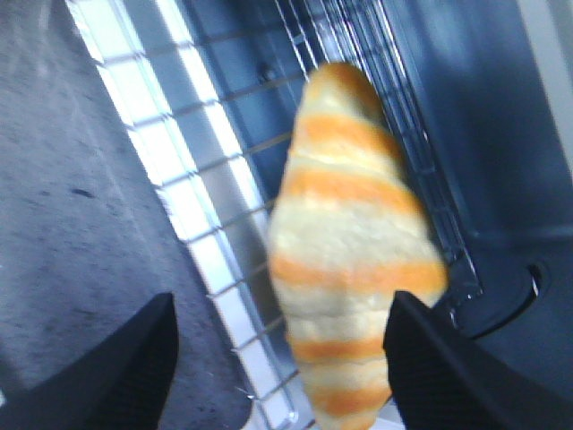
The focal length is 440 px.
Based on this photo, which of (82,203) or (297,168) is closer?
(297,168)

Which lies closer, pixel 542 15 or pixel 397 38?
pixel 542 15

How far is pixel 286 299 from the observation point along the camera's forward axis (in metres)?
0.171

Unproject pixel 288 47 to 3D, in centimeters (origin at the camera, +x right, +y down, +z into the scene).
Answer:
(0.3, -9.8, 27.7)

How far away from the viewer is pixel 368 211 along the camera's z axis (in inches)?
6.64

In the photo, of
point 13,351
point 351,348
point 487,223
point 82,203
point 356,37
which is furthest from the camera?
point 487,223

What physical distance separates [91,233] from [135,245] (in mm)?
23

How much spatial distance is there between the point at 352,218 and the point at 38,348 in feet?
0.498

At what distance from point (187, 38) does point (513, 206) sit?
9.57 inches

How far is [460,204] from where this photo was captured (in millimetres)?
338

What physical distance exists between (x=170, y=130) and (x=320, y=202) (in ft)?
0.280

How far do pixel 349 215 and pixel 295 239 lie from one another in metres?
0.023

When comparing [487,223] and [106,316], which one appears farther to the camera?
[487,223]

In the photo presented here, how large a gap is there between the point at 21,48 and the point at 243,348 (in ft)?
0.599

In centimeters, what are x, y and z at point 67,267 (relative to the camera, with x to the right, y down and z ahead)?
(-10.2, 3.0, 21.1)

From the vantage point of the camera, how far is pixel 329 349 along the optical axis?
17.0 centimetres

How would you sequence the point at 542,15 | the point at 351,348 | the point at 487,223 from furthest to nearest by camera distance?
the point at 487,223 → the point at 351,348 → the point at 542,15

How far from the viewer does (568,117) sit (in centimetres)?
10.4

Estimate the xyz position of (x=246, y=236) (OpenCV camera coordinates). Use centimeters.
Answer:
(-1.9, 1.7, 23.2)

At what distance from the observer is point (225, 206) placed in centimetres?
22.5

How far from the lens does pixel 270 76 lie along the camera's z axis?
264mm

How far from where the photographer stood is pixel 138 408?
68 mm

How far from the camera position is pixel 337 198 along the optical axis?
171mm
